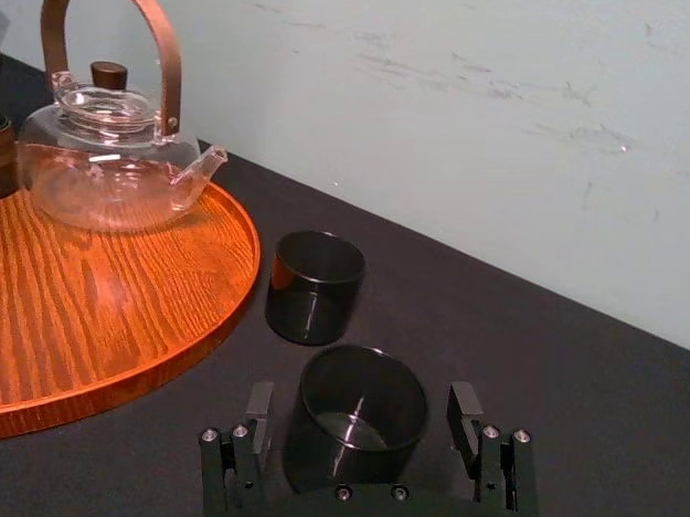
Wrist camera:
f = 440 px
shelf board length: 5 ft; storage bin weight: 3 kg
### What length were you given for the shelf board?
The shelf board's length was given as 5 ft.

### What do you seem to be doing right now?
I seem to be lining up my gripper to grasp a cup, or I may have just let go of it.

### Depth to the spot at x=529, y=244, please. In inches, please. Answer in a sentence.
It's about 18.3 in away.

### Relative to the camera, is the tray at x=103, y=315 farther off than the teapot at x=114, y=159?
no

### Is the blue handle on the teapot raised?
The teapot's handle is raised, but it is brown rather than blue.

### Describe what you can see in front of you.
A clear teapot sits on a round, orange-brown wood-grain tray at the left of a dark surface. Two dark, see-through cups stand to the right of the tray, with the nearer one between my gripper's fingers. A pale, scuffed wall runs behind them.

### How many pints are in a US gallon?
8 pints

